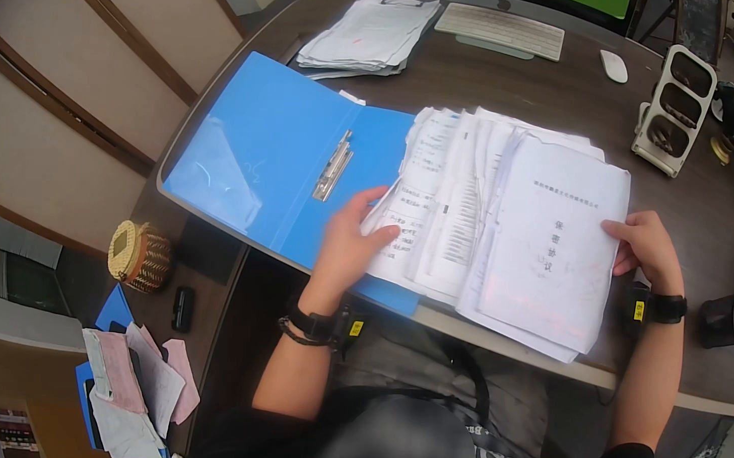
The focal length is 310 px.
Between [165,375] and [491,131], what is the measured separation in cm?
90.8

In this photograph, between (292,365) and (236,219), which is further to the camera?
(236,219)

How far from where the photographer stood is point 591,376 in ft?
1.03

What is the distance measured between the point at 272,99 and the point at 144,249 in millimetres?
478

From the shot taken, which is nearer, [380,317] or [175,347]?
[380,317]

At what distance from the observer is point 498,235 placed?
392 mm

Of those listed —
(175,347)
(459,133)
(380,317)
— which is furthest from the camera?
(175,347)

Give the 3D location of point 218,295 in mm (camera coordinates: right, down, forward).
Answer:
(-341, 143, 642)

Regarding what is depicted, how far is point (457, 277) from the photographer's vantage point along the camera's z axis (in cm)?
39.3

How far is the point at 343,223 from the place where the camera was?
1.199 feet

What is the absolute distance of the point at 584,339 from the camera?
0.32 metres

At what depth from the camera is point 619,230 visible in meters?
0.32

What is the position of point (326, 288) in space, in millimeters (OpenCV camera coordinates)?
(-47, 68, 356)

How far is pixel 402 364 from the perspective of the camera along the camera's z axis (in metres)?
0.50

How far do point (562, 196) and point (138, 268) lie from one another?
898 mm

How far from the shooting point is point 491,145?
0.44 meters

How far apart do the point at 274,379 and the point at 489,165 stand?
42.2 centimetres

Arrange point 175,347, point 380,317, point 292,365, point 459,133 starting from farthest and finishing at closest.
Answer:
point 175,347, point 380,317, point 459,133, point 292,365

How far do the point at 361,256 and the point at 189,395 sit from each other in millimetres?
607

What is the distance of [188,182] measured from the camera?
480 millimetres

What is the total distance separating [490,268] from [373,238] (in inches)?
6.22

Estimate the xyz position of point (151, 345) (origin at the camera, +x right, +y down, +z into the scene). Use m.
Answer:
(-0.602, 0.298, 0.658)
